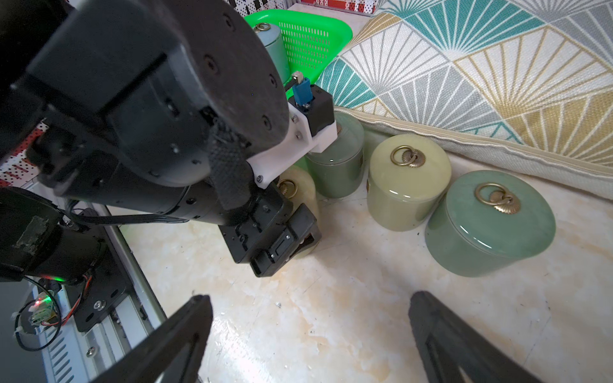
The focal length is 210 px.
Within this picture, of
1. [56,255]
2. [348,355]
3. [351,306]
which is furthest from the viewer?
[56,255]

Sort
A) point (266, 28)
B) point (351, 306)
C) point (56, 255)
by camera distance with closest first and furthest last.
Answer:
point (351, 306) < point (56, 255) < point (266, 28)

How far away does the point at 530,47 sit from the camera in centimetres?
19.3

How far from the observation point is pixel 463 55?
0.212 metres

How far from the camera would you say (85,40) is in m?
0.066

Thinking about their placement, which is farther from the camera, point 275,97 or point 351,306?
point 351,306

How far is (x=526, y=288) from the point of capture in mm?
227

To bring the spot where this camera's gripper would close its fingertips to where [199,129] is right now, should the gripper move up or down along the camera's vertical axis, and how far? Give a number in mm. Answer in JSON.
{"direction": "up", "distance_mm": 72}

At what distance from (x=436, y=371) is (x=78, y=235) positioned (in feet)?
1.412

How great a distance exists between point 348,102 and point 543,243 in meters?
0.221

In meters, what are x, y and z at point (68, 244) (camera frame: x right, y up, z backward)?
(-0.314, -0.069, -0.282)

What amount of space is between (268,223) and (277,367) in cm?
16.5

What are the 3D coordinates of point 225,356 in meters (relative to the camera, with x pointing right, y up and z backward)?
(-0.093, -0.180, -0.244)

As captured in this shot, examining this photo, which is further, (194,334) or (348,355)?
(348,355)

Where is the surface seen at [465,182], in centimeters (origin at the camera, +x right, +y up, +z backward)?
(15.2, 0.5, -20.4)

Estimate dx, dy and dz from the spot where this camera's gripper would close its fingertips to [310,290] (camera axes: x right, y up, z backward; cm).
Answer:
(0.4, -6.7, -16.8)

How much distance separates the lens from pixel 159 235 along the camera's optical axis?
34.1cm

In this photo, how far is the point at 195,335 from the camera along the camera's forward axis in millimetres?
87

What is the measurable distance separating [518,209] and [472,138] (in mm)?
84

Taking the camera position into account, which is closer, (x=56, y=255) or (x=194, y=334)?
(x=194, y=334)

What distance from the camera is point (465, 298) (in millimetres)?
232

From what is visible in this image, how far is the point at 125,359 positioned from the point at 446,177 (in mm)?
248

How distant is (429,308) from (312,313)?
199 mm

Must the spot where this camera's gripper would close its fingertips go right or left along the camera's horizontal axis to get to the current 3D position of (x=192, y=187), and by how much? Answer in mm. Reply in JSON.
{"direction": "left", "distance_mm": 73}

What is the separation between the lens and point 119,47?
0.222ft

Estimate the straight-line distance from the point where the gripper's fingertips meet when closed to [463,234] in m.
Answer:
0.166

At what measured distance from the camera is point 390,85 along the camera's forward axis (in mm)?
242
